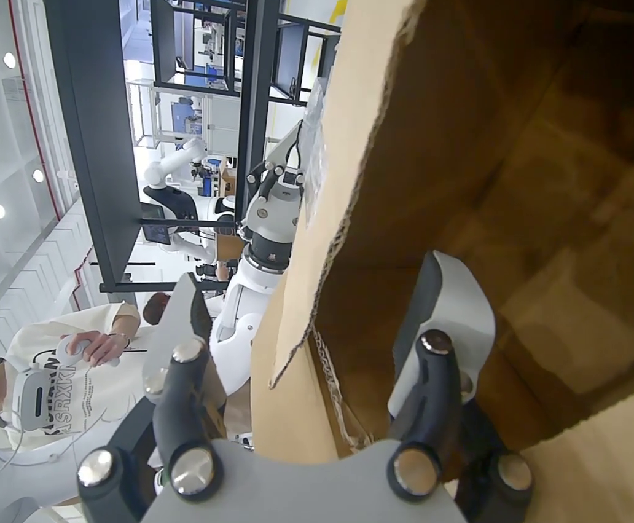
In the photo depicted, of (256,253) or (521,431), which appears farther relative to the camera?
(256,253)

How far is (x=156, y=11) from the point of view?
3.294 feet

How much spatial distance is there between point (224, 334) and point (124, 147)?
602mm

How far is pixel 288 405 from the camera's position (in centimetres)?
21.1

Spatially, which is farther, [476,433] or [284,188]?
[284,188]

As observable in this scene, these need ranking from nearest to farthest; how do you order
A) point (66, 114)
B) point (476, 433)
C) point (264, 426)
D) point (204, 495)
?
point (204, 495), point (476, 433), point (264, 426), point (66, 114)

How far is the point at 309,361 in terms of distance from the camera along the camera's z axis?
0.633 ft

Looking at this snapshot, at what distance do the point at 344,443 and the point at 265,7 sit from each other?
608 mm

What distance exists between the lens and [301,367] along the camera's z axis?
20.1 centimetres

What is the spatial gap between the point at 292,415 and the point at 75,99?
1.957 feet

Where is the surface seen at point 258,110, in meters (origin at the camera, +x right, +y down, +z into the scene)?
(-0.110, -0.282, 0.547)

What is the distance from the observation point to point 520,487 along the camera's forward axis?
0.235 feet

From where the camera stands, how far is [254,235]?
336 mm

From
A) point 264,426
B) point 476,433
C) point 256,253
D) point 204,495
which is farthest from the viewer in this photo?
point 256,253

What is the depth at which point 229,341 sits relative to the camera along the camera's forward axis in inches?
14.61

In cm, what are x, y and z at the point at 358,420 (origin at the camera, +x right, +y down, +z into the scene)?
(2.3, 8.9, 16.8)

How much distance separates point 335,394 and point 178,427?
12.3 centimetres

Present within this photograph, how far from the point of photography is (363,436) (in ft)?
0.531

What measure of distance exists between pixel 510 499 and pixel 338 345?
0.132 m

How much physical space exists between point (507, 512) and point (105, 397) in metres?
0.903

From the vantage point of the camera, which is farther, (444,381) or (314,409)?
(314,409)

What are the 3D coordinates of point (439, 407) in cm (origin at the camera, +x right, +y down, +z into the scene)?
(2.9, 3.4, 7.0)

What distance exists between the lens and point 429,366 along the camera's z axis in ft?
0.253
